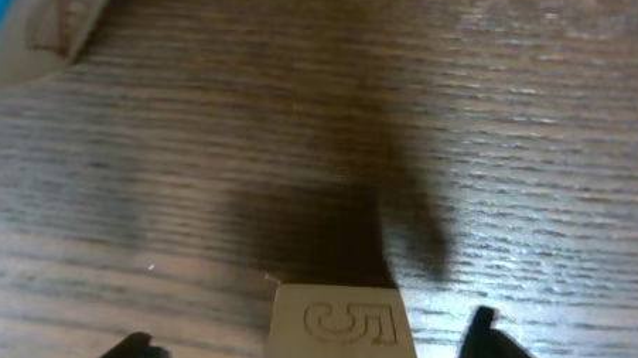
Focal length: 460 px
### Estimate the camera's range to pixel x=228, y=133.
roughly 9.8 cm

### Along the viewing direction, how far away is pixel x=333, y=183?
roughly 10.2 cm

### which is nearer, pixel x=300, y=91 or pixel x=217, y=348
pixel x=300, y=91

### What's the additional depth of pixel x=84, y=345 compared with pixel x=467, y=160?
roughly 2.1 cm

